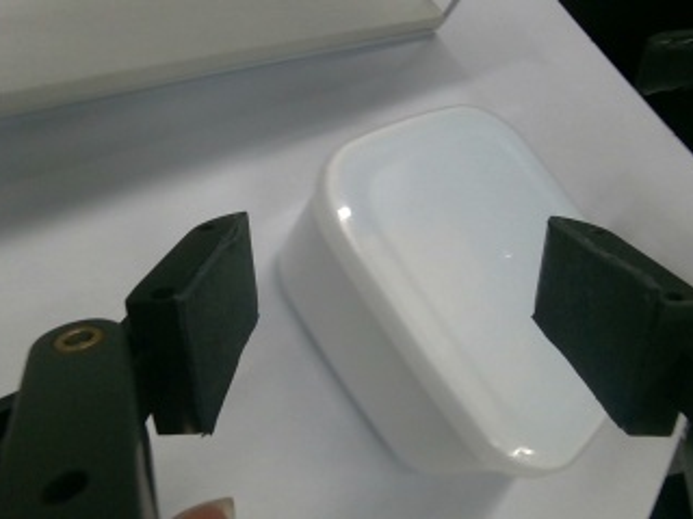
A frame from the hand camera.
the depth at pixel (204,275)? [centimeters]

Close to 7.9 centimeters.

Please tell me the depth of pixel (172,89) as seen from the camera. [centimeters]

Around 21.4 centimeters.

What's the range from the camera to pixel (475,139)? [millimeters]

About 188 millimeters.

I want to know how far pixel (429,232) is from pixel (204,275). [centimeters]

Straight line: 9.1 centimeters.

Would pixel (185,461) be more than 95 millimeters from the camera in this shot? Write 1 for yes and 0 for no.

1

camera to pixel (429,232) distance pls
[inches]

The depth is 6.0 inches.

